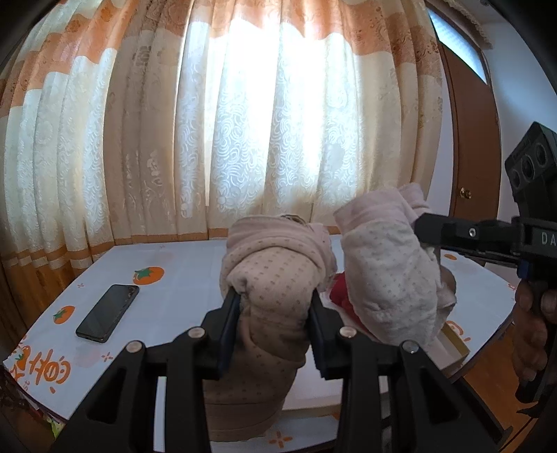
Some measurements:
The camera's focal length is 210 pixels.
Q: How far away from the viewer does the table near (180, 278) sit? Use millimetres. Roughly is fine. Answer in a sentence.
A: The distance from the camera to the table near (180, 278) comes out to 405mm.
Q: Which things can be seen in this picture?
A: There is a table with a fruit-patterned covering, a phone, bundles of pale pink padded fabric, a shallow white box or tray, black robot grippers, a person's hand, curtains and a brown door.
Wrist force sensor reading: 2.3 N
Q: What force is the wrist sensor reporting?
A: The wrist sensor is reporting a force of 2.3 N.
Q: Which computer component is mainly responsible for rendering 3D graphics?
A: The graphics card (GPU)
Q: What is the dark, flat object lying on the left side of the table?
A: It is a black smartphone.
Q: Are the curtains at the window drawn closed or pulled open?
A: Drawn closed
